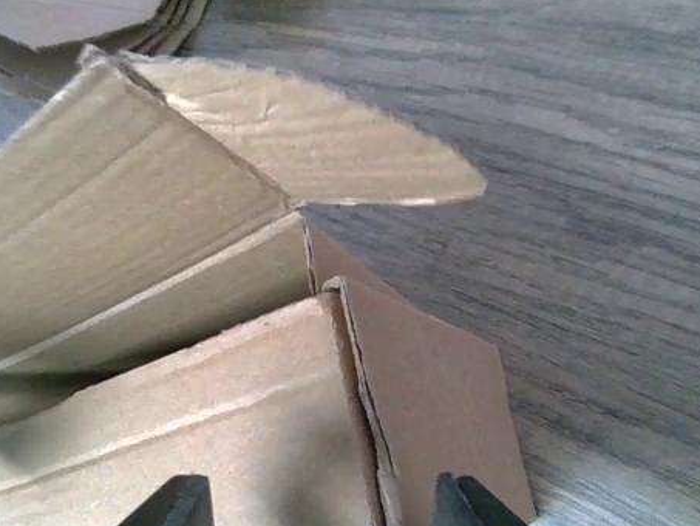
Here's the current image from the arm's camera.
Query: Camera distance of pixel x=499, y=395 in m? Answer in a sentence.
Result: I'd estimate 0.169 m.
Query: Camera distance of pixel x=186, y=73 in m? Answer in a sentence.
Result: I'd estimate 0.074 m.
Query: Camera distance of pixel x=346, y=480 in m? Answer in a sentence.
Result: I'd estimate 0.098 m.
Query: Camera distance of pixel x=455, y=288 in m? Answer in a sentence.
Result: I'd estimate 0.195 m.
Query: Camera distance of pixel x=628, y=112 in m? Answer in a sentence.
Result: I'd estimate 0.183 m.
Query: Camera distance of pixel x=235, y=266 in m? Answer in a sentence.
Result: I'd estimate 0.126 m.
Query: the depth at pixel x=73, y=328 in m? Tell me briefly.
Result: 0.138 m, roughly.
